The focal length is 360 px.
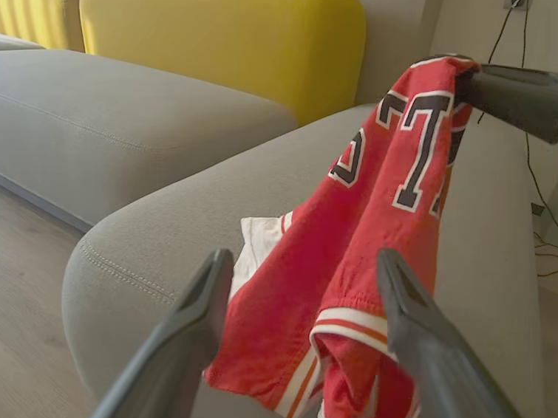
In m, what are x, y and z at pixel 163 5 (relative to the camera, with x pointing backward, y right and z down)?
(-1.312, -0.401, -0.712)

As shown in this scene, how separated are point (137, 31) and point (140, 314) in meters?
1.325

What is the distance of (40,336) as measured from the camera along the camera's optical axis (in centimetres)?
75.1

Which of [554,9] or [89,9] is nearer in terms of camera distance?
[554,9]

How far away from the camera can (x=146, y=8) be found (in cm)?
136.2

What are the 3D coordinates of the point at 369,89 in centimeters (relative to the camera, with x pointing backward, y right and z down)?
(-126.0, 31.9, -42.0)

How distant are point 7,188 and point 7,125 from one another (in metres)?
0.313

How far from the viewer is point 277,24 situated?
107.7 centimetres

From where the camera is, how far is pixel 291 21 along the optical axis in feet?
3.453

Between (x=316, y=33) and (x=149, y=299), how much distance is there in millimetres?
903

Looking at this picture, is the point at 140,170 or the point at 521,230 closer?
the point at 521,230

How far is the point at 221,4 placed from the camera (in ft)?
3.848

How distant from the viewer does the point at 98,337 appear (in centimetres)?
47.4

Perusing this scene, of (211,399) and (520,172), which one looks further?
(520,172)

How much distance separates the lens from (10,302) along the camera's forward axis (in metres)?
0.828

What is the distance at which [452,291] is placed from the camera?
0.388m

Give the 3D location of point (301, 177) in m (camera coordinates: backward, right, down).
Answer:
(-0.616, 0.039, -0.053)

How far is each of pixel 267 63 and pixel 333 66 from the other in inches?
8.01

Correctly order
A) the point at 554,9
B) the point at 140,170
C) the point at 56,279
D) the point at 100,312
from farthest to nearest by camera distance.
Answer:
1. the point at 554,9
2. the point at 56,279
3. the point at 140,170
4. the point at 100,312

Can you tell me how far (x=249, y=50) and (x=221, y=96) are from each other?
0.760 feet

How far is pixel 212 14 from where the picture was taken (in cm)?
120.2

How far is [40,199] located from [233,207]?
32.22 inches

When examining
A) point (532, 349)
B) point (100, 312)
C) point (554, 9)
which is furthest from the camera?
point (554, 9)
